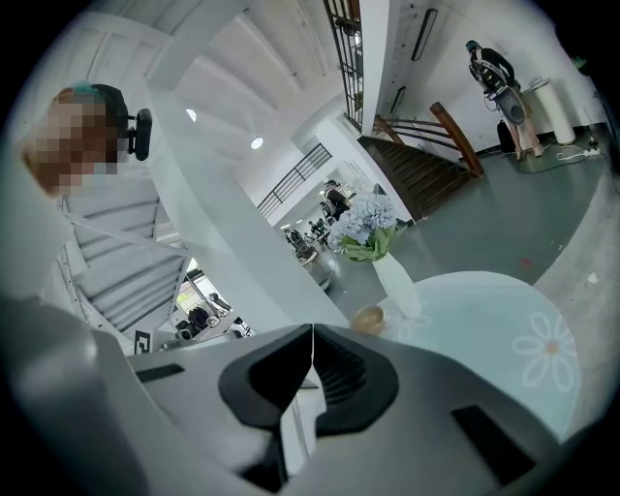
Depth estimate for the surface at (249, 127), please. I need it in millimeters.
Approximately 3357 millimeters.
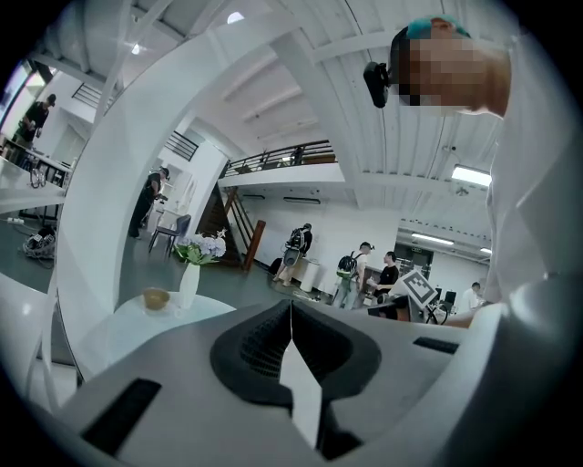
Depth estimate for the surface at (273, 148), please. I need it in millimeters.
Approximately 4673 millimeters.
